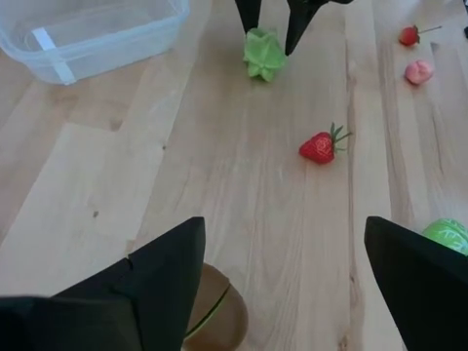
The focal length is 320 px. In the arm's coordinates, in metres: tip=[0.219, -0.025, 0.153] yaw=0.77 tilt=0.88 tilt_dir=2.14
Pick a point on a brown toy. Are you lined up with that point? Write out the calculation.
Brown toy: pixel (219, 318)
Spot straight below the gripper: (233, 294)
Error right in the image: about -0.008 m
Error up in the image: about -0.016 m
Image right, in the arm's axes = (cos(yaw), sin(yaw)) = (cos(0.77), sin(0.77)) = (0.718, 0.696)
Image up, in the arm's axes = (-sin(yaw), cos(yaw)) = (-0.696, 0.718)
Move = error right * image right + error up * image up = -0.008 * (0.718, 0.696) + (-0.016) * (-0.696, 0.718) = (0.005, -0.017) m
New position = tip + move = (0.219, -0.025) + (0.005, -0.017) = (0.224, -0.042) m
Distance to move = sqrt(0.005^2 + (-0.017)^2) = 0.018 m
Lined up (within 0.02 m)? 0.018 < 0.02, so yes
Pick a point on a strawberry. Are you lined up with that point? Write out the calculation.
Strawberry: pixel (317, 150)
Spot straight below the gripper: (233, 294)
Error right in the image: about 0.081 m
Error up in the image: about 0.141 m
Image right, in the arm's axes = (cos(yaw), sin(yaw)) = (cos(0.77), sin(0.77)) = (0.718, 0.696)
Image up, in the arm's axes = (-sin(yaw), cos(yaw)) = (-0.696, 0.718)
Move = error right * image right + error up * image up = 0.081 * (0.718, 0.696) + 0.141 * (-0.696, 0.718) = (-0.040, 0.158) m
New position = tip + move = (0.219, -0.025) + (-0.040, 0.158) = (0.179, 0.133) m
Distance to move = sqrt((-0.040)^2 + 0.158^2) = 0.163 m
Lined up (within 0.02 m)? 0.163 >= 0.02, so no
